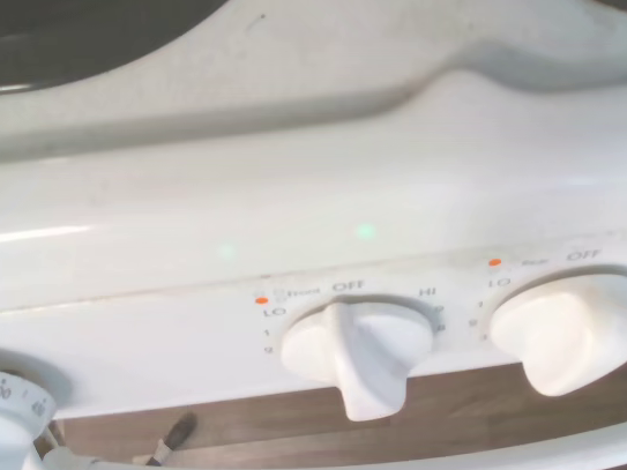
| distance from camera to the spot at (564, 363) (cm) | 21.6 |
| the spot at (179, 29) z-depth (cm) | 19.1 |
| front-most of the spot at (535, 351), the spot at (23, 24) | spot at (23, 24) |
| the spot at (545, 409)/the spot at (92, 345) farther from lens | spot at (545, 409) |
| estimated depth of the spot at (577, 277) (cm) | 20.7 |
